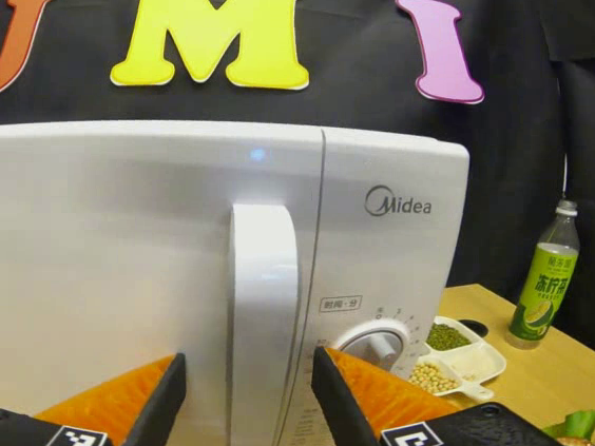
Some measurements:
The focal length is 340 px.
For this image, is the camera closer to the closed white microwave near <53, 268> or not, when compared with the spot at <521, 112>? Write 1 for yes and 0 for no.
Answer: 1
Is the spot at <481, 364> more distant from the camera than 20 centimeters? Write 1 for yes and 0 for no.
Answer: 1
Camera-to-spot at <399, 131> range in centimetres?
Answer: 54.2 centimeters
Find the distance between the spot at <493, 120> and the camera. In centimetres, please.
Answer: 59.2 centimeters
